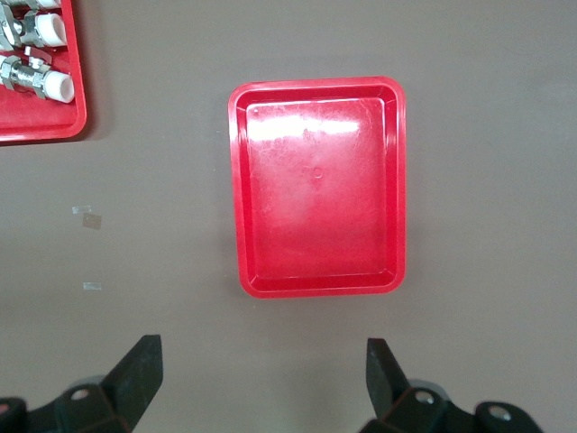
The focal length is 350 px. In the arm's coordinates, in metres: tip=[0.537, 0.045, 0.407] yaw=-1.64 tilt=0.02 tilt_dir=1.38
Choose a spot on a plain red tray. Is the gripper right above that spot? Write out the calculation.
Plain red tray: pixel (317, 144)
Where the gripper would land: (286, 225)
Error right in the image ≈ 0.051 m
Error up in the image ≈ 0.129 m
Image right, in the arm's axes = (cos(yaw), sin(yaw)) = (cos(-1.64), sin(-1.64)) = (-0.069, -0.998)
Image up, in the arm's axes = (-sin(yaw), cos(yaw)) = (0.998, -0.069)
Move = error right × image right + error up × image up = 0.051 × (-0.069, -0.998) + 0.129 × (0.998, -0.069) = (0.125, -0.060) m
New position = tip + move = (0.537, 0.045) + (0.125, -0.060) = (0.662, -0.015) m
Distance to move = √(0.125² + (-0.060)²) = 0.139 m
Lined up (within 0.02 m)? 0.139 ≥ 0.02, so no
